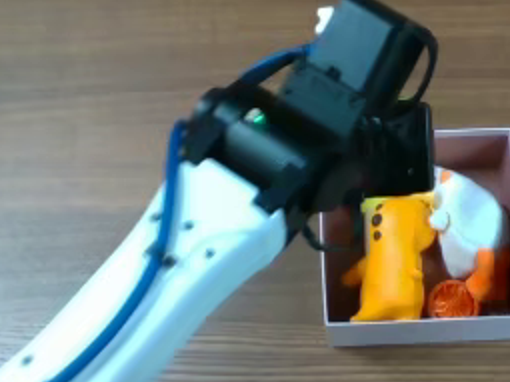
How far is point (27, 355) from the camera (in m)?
0.429
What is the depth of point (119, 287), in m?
0.442
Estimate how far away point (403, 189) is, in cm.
64.7
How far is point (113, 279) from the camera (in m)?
0.446
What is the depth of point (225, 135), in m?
0.480
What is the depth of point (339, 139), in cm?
49.2
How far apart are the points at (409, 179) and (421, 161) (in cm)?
1.5
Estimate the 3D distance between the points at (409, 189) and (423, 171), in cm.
1.6
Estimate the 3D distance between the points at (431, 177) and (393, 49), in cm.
12.8
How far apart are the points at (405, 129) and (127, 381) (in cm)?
29.1
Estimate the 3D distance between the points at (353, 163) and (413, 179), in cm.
13.3
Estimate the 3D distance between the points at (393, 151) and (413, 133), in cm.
2.1
